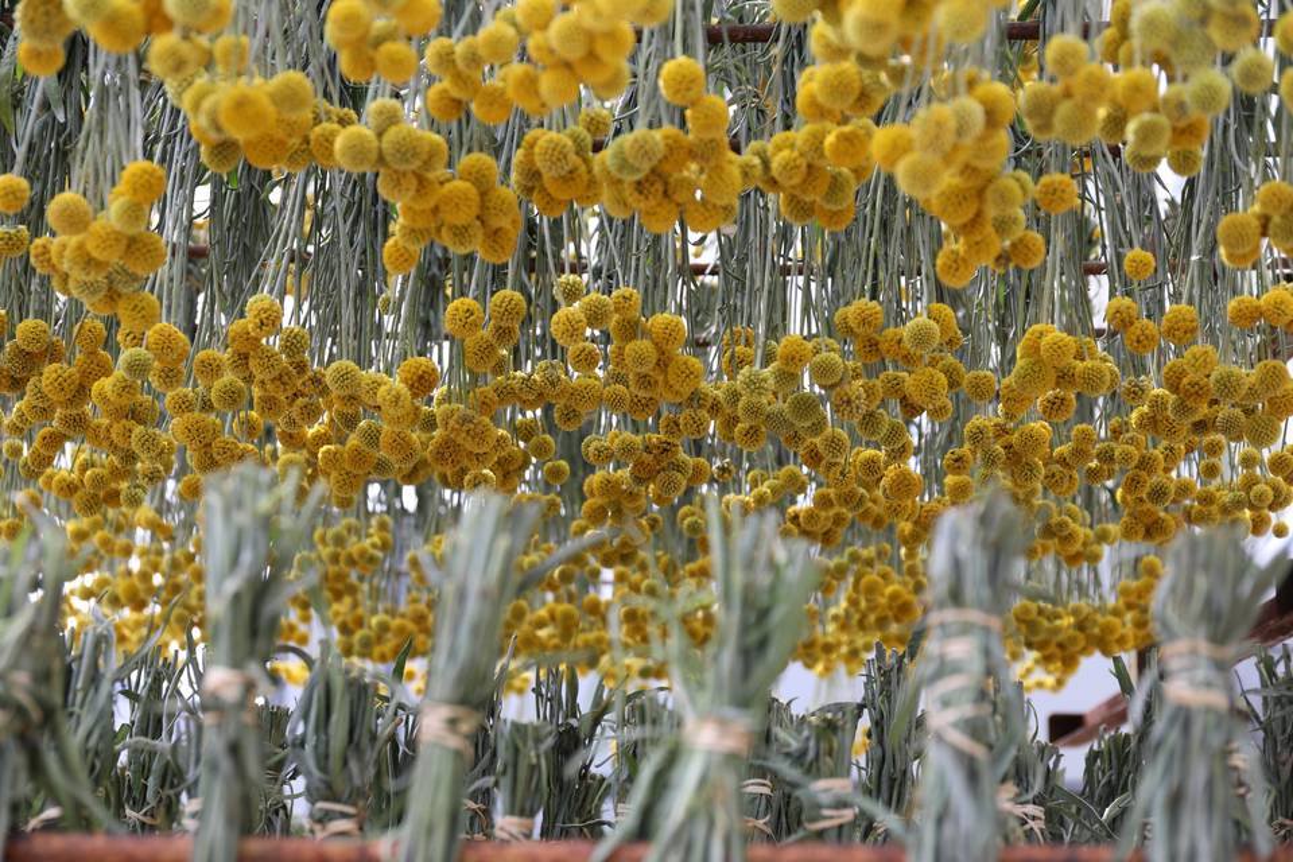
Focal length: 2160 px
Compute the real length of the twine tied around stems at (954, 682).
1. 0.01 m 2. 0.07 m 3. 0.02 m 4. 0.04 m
2
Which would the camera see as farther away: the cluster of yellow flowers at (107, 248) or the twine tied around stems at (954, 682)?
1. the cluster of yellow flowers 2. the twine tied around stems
1
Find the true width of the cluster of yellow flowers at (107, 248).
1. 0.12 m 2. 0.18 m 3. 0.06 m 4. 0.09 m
4
